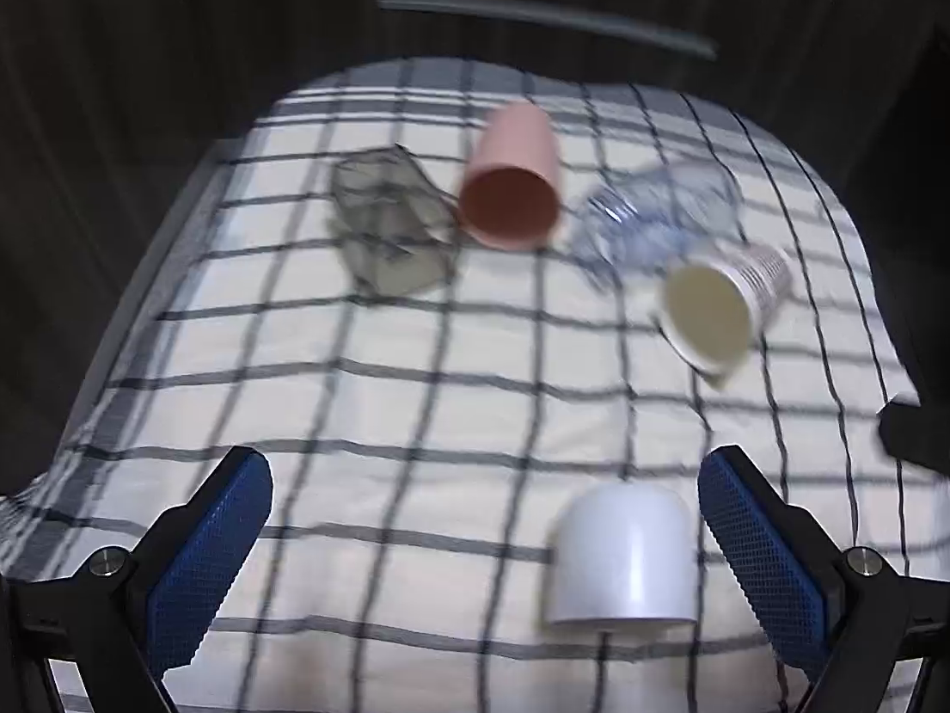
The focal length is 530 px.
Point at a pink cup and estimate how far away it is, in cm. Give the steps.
Pixel: (513, 188)
Endpoints: (462, 174), (560, 174)
Span in the image = 560 − 462 = 98 px
True span ≈ 6.2 cm
Depth = focal length × true span / span in the image = 530 × 6.2 / 98 = 33.5 cm
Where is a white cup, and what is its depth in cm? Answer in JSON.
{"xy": [621, 558], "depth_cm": 19.4}
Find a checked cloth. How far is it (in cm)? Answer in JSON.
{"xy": [406, 408], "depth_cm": 28.9}
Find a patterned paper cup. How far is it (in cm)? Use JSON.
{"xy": [724, 304], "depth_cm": 29.1}
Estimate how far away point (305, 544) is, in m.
0.234
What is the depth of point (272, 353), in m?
0.300
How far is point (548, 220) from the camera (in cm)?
35.0
